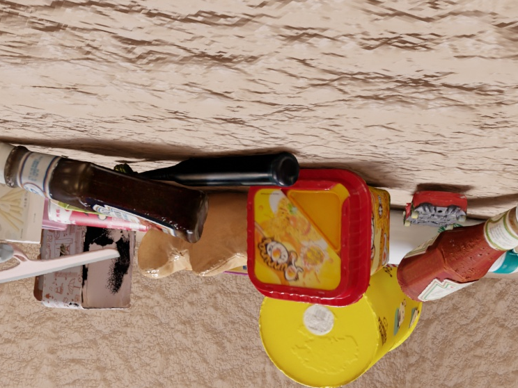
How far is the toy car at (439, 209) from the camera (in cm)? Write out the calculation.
Edge pixels: (405, 207), (466, 211)
Actual size ~ 5.9 cm
Apparent size = sqrt((466 - 405)**2 + (211 - 207)**2) = 61 px
Focal length ~ 640 px
Distance = focal length * actual size / apparent size = 640 * 5.9 / 61 = 61.9 cm
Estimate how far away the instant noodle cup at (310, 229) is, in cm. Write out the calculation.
Edge pixels: (247, 237), (389, 237)
Actual size ~ 12.9 cm
Apparent size = 389 - 247 = 142 px
Distance = focal length * actual size / apparent size = 640 * 12.9 / 142 = 58.1 cm
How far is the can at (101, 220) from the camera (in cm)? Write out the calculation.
Edge pixels: (45, 205), (146, 230)
Actual size ~ 13.6 cm
Apparent size = sqrt((146 - 45)**2 + (230 - 205)**2) = 104 px
Distance = focal length * actual size / apparent size = 640 * 13.6 / 104 = 83.7 cm
